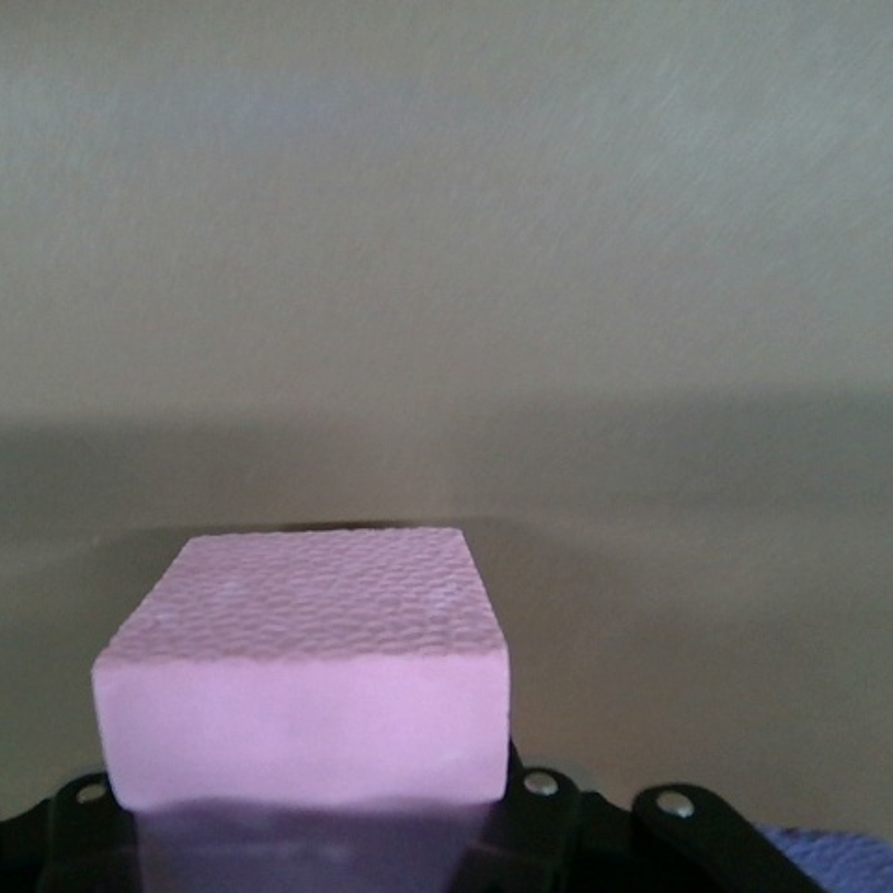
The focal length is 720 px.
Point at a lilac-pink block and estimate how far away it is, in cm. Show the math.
Pixel: (326, 668)
Opposite edges: (93, 675), (506, 663)
Size in the image = sqrt((506 - 93)^2 + (675 - 663)^2) = 413 px
Physical size ≈ 5.7 cm
Depth = focal length * physical size / size in the image = 720 * 5.7 / 413 = 9.9 cm
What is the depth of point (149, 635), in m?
0.108
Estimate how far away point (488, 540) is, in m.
0.193
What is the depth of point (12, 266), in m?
0.184
